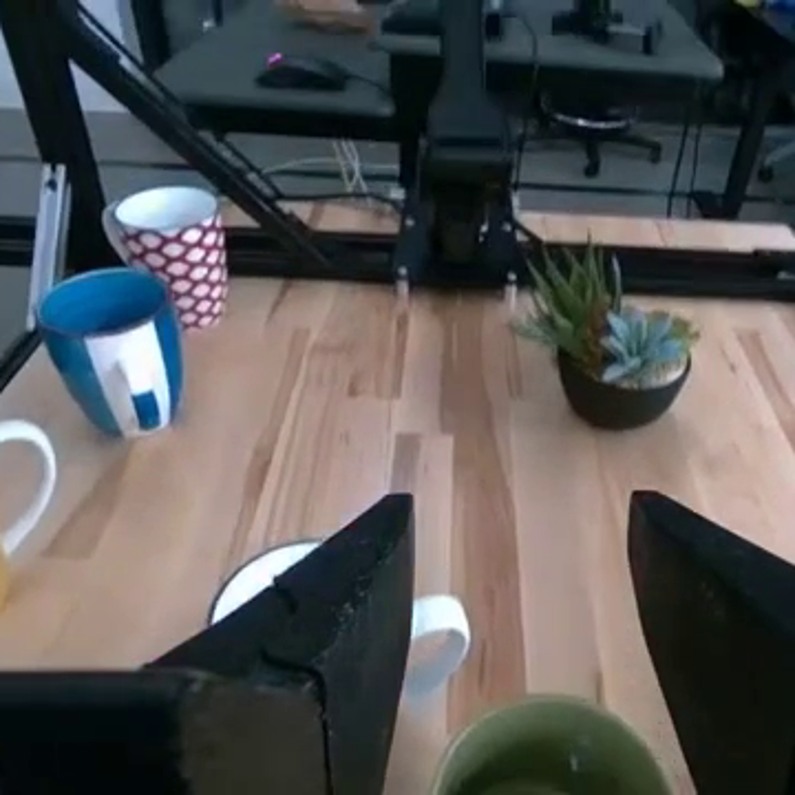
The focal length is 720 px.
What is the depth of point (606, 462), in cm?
53.7
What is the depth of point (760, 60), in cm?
242.3
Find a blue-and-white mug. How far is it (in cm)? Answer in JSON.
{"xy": [104, 316], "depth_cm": 50.7}
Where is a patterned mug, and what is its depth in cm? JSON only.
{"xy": [164, 228], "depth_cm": 56.5}
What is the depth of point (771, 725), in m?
0.07
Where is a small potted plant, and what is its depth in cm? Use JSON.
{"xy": [619, 345], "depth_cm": 50.2}
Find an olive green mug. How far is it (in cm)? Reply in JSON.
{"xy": [550, 747], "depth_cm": 31.4}
